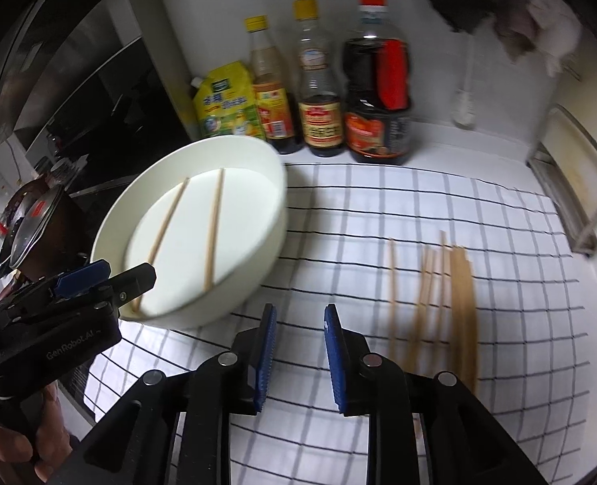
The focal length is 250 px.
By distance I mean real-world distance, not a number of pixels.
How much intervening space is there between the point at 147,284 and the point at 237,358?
10.2 centimetres

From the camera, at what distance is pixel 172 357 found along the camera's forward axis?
0.235 metres

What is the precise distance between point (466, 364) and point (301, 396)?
0.167 metres

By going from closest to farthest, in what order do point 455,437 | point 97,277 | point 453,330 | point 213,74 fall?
point 455,437 → point 97,277 → point 453,330 → point 213,74

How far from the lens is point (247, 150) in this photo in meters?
0.332

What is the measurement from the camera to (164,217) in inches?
13.43

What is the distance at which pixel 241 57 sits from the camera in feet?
1.080

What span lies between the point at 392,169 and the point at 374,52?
164mm

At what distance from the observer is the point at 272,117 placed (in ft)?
1.144

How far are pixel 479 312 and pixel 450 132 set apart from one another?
0.316m

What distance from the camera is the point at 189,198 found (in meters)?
0.352

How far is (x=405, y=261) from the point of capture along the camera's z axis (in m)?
0.257

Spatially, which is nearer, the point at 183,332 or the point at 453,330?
the point at 453,330

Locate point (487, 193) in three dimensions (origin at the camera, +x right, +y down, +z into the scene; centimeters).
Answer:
(26.9, -7.4, 27.2)

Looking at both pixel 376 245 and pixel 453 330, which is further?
pixel 376 245

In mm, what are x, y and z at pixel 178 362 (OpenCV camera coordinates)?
(-136, 133, 231)

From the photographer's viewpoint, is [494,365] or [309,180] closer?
[494,365]

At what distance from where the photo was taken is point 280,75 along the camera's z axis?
29.8cm

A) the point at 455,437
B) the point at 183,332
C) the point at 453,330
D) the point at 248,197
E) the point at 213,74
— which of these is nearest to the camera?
the point at 455,437

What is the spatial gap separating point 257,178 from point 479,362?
0.362m

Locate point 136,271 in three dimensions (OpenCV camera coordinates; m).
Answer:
(-0.103, 0.017, 0.131)

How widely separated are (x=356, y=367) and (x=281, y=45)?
38.9 cm

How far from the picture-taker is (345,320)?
23.3 centimetres
